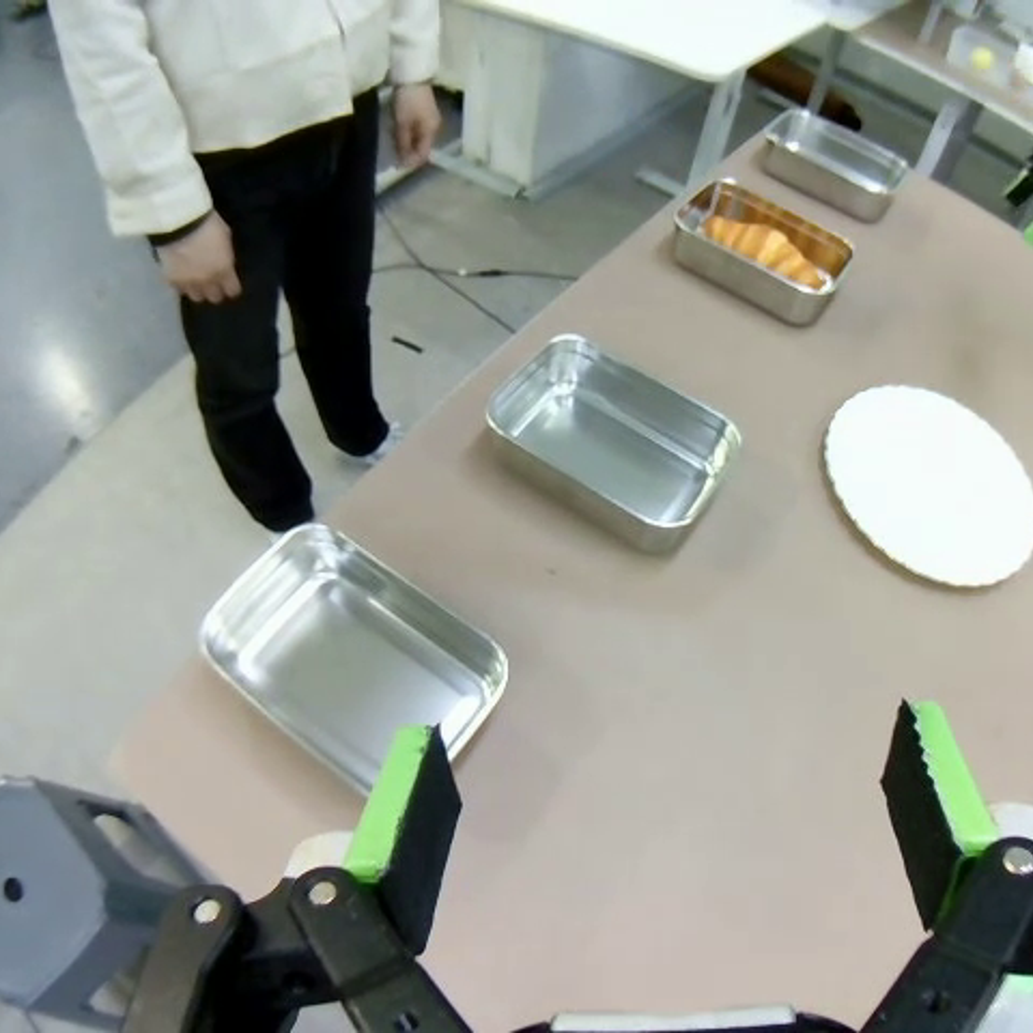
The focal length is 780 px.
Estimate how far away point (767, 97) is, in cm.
284.2
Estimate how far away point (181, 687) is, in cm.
48.3
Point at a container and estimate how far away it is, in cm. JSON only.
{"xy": [603, 435], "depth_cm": 65.2}
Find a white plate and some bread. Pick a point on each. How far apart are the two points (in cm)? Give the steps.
White plate: pixel (935, 485), depth: about 68.7 cm
Bread: pixel (767, 246), depth: about 82.3 cm
Offset across the image: about 30.3 cm
Depth offset = 82.3 - 68.7 = 13.6 cm
Distance = sqrt(offset across the image^2 + depth offset^2) = sqrt(30.3^2 + 13.6^2) = 33.2 cm
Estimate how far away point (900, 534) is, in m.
0.643
